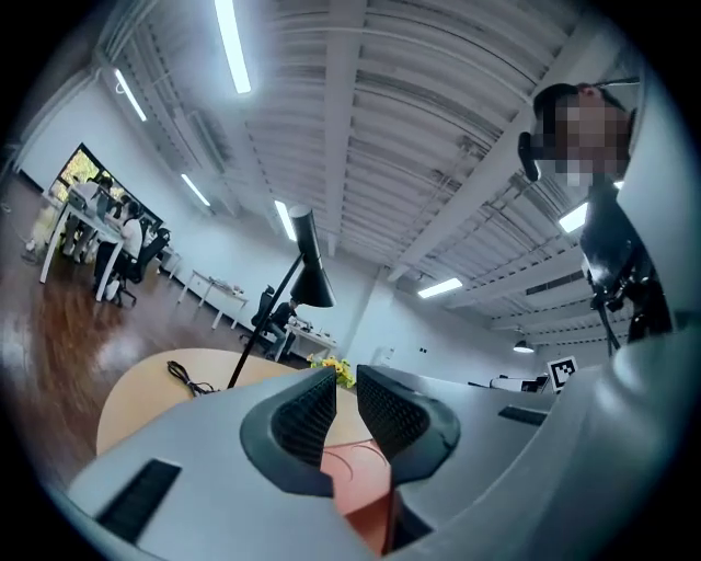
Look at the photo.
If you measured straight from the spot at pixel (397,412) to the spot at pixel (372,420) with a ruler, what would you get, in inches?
Roughly 1.3 inches in a straight line.
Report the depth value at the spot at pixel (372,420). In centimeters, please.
It's 8.4 centimeters away.
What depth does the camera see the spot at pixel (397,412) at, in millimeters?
The spot at pixel (397,412) sits about 64 millimeters away.
